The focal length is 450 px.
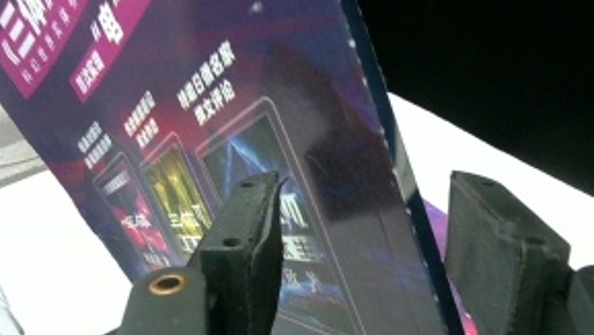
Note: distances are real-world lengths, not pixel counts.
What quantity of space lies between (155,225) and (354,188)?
0.378ft

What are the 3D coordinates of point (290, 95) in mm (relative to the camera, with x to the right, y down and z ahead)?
(-1, -17, 104)

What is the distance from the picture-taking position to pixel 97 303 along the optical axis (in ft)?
1.004

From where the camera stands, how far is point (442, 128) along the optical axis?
0.469 metres

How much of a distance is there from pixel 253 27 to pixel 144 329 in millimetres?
69

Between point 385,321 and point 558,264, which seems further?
point 385,321

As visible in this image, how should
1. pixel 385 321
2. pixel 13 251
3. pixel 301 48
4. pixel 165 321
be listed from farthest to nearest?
pixel 13 251 > pixel 385 321 > pixel 301 48 > pixel 165 321

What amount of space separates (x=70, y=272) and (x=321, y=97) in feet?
0.977

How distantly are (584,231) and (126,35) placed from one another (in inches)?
14.23

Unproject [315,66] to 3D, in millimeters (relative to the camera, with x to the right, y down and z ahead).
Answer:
(4, -21, 95)

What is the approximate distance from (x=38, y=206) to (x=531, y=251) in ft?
1.338

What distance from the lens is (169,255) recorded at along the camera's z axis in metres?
0.196

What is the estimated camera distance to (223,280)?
0.233 feet

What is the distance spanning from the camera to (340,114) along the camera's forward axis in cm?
9.7

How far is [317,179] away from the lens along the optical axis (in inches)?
4.36

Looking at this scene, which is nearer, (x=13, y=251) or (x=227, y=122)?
(x=227, y=122)

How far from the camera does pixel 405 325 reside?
0.366 ft

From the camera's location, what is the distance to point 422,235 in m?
0.099

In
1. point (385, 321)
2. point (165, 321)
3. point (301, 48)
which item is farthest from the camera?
point (385, 321)

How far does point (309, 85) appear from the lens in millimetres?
99

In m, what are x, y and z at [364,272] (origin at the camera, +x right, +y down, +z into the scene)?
(0.018, 0.027, 0.114)

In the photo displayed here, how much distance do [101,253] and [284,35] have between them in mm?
298

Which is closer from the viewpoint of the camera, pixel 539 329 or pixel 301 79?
pixel 539 329
